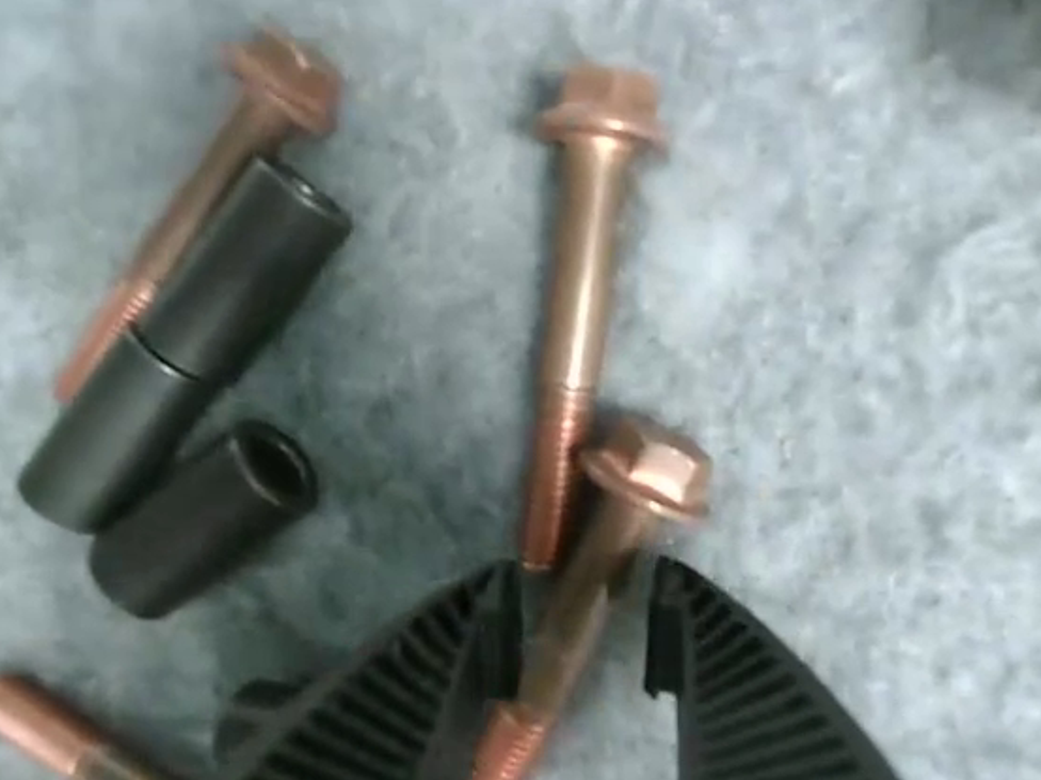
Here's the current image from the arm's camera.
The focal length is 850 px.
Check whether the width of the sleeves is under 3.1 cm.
yep
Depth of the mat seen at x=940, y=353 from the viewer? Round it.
12 cm
